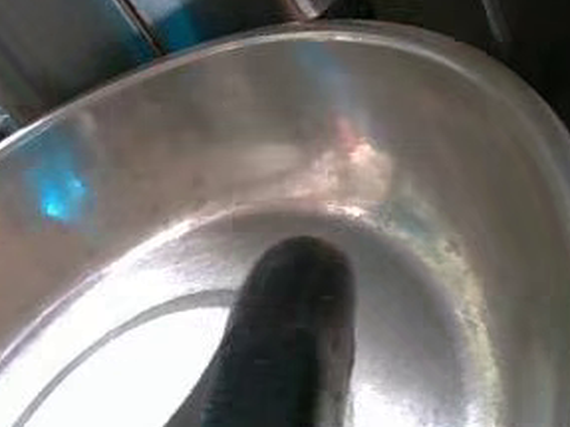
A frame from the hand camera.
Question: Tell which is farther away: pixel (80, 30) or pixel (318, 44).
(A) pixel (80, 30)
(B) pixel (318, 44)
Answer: A

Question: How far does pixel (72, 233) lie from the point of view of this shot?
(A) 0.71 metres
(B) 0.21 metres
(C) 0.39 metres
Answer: B

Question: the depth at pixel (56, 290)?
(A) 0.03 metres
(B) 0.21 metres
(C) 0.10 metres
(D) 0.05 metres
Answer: B

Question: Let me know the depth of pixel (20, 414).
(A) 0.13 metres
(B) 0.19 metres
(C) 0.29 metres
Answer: B

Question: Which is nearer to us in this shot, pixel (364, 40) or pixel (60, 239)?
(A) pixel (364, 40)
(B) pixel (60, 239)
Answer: A

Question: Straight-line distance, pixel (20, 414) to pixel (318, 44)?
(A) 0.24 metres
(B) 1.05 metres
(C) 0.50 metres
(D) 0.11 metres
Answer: D

